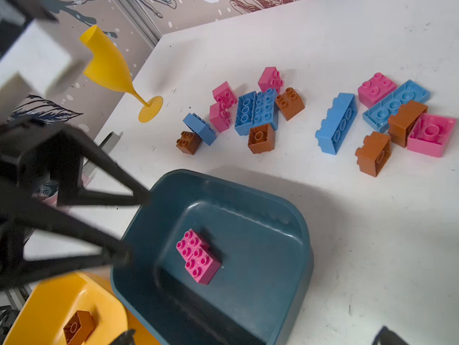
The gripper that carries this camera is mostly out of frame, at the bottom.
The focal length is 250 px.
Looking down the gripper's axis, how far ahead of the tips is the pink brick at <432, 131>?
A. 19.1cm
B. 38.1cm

A

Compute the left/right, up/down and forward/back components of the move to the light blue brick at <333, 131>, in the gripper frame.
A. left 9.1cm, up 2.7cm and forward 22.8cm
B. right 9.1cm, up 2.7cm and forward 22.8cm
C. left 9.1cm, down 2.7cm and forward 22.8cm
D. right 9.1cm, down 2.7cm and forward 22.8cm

B

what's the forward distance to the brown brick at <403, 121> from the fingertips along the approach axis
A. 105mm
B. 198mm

B

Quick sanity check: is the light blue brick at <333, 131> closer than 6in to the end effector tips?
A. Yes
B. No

B

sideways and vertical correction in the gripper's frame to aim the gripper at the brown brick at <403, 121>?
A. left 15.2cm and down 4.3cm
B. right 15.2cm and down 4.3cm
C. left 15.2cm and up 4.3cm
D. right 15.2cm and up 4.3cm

D

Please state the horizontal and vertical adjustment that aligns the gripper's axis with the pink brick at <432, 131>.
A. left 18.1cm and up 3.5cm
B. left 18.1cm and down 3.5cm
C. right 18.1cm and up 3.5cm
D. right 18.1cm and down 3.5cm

C

